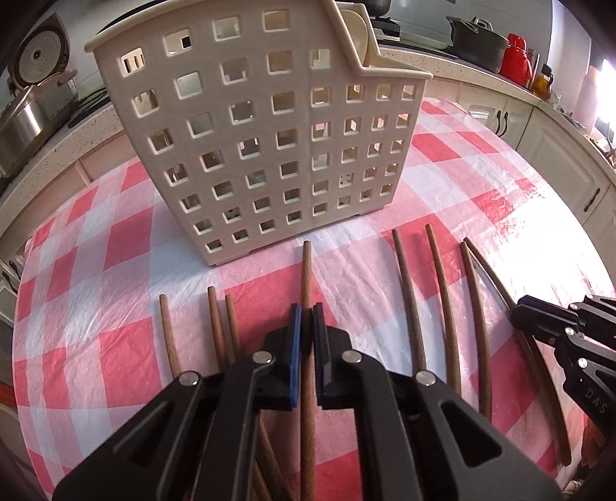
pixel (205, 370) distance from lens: 0.114 meters
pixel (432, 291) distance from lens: 0.136 meters
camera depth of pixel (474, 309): 0.126 meters
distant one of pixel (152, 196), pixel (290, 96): pixel (152, 196)
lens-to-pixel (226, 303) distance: 0.134 meters
